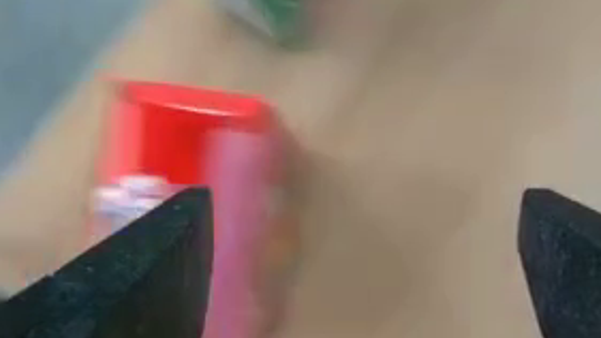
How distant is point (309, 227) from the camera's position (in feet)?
0.940

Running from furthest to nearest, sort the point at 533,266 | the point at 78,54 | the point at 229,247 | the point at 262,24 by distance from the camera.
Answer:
1. the point at 78,54
2. the point at 262,24
3. the point at 229,247
4. the point at 533,266

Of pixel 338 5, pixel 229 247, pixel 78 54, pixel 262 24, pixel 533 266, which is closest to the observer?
pixel 533 266

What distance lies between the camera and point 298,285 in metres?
0.286

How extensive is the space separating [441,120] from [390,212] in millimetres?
43

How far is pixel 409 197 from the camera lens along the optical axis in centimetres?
28.2

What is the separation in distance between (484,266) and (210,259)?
192 millimetres

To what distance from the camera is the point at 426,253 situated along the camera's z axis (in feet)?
0.915

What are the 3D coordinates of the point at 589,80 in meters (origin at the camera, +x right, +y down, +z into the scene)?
(0.116, -0.036, 0.274)

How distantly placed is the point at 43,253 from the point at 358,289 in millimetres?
135

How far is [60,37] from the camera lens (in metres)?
1.366

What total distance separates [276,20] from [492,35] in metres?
0.093

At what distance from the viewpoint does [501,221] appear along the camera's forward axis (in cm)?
27.5

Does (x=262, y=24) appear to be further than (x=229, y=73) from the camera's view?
No

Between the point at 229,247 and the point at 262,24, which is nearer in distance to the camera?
the point at 229,247

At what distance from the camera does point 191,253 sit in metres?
0.093

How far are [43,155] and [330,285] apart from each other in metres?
0.137

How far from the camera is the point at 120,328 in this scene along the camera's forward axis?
7.0 cm

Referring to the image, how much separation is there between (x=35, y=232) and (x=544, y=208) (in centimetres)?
25.5

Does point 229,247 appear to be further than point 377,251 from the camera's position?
No

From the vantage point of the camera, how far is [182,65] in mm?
299

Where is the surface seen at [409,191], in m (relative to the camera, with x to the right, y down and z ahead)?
(0.044, 0.008, 0.282)

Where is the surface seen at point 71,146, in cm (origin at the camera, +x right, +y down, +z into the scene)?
(-10.0, -1.0, 30.5)
